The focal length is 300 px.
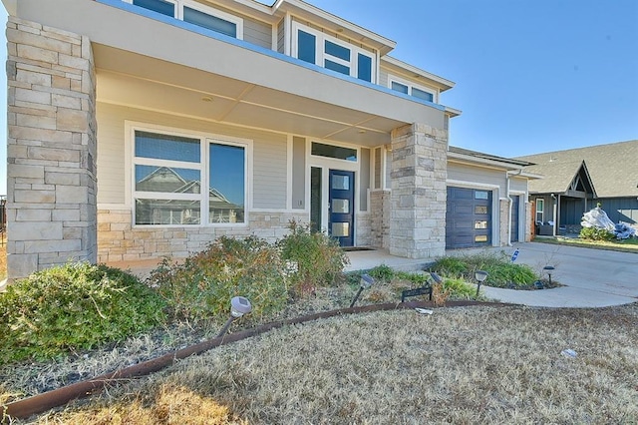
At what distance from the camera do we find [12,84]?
3432 mm

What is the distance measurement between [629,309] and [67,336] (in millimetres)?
6680

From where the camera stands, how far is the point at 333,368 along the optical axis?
2.32m

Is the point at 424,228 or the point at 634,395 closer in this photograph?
the point at 634,395

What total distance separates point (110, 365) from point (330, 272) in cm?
295

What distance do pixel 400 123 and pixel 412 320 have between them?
4.61 meters

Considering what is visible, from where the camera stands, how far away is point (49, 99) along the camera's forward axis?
3.59 m

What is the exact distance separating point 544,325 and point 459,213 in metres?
6.86

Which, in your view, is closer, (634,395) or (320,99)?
(634,395)

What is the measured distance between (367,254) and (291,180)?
8.80 ft

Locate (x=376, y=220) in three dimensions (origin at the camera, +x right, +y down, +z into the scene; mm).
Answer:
(1697, 251, 8906)

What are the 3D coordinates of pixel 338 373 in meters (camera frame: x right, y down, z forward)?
(0.15, 1.21, 2.26)

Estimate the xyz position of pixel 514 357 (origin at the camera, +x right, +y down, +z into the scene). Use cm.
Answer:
(171, 127, 263)

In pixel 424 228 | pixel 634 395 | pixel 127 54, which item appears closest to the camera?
pixel 634 395

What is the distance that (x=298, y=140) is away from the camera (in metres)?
7.87

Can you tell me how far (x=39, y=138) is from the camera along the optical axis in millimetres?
3545

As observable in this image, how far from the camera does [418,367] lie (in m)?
2.40

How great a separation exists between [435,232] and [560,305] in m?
2.99

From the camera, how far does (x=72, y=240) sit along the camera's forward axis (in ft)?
12.2

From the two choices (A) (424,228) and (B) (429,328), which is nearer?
(B) (429,328)

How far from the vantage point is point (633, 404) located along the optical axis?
202 cm

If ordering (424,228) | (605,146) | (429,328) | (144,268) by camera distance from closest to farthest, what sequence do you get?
1. (429,328)
2. (144,268)
3. (424,228)
4. (605,146)

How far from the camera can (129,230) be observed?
19.6ft
